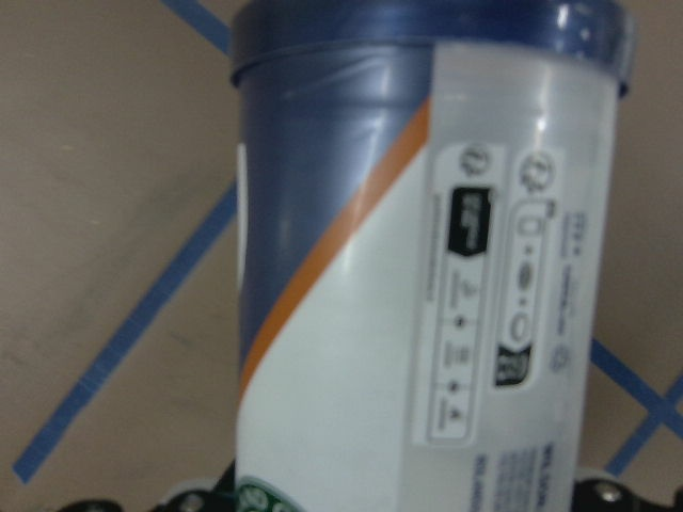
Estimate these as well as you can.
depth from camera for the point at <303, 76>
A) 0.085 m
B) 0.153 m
A
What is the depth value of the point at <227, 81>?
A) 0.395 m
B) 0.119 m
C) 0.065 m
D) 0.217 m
D
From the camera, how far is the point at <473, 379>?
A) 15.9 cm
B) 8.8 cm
B
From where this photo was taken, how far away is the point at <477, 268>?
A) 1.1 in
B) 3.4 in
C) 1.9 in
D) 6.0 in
B
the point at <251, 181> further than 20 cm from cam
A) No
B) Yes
A
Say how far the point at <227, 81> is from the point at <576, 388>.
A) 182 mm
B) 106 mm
A
